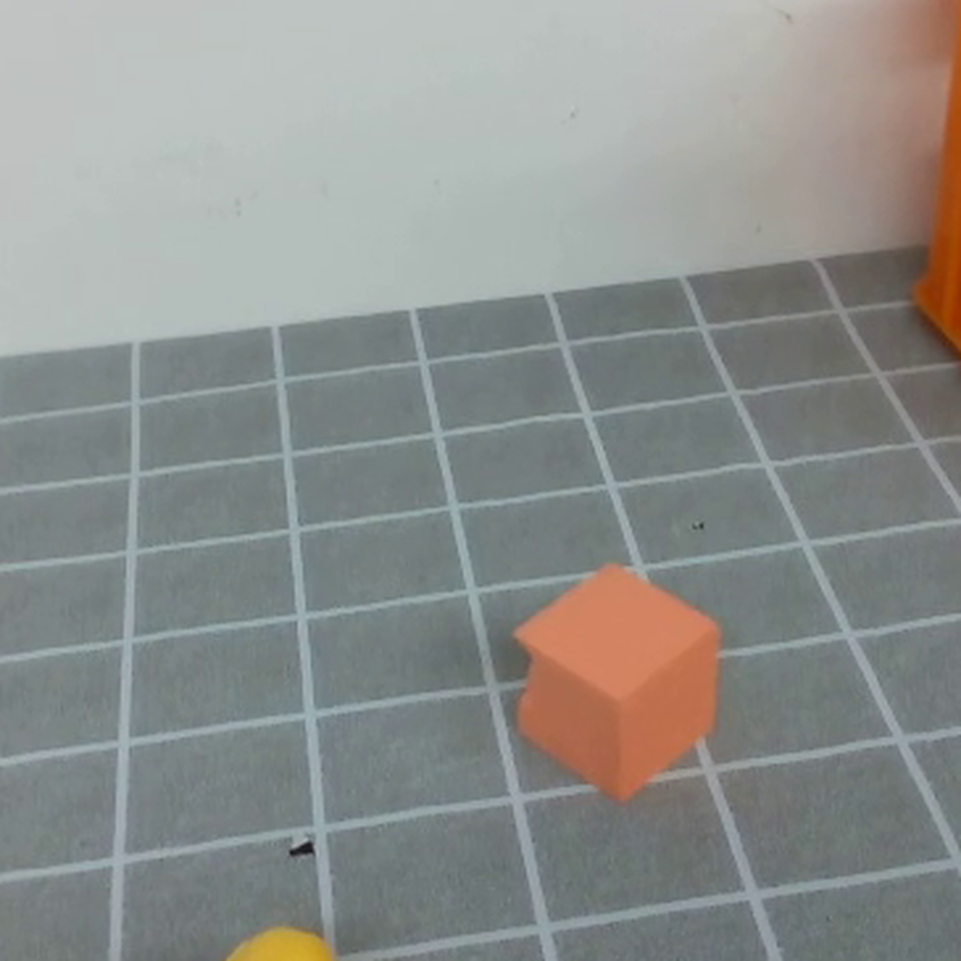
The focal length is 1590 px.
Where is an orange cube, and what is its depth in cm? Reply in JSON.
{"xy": [620, 691], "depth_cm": 37.1}
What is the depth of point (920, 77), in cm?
54.9
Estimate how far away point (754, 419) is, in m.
0.514
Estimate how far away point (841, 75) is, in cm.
54.4
